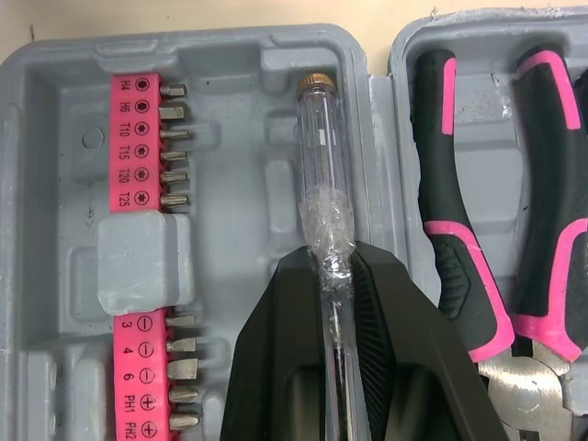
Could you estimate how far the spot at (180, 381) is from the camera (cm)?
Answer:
Roughly 11.6 cm.
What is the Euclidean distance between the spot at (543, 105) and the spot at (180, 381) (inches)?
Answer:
They're about 6.0 in apart.
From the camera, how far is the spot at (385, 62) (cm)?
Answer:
Depth: 14.1 cm.
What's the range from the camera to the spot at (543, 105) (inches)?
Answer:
Around 4.7 in.
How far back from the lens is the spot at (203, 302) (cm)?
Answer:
Maybe 12.0 cm.
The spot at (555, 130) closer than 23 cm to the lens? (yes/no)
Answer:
Yes
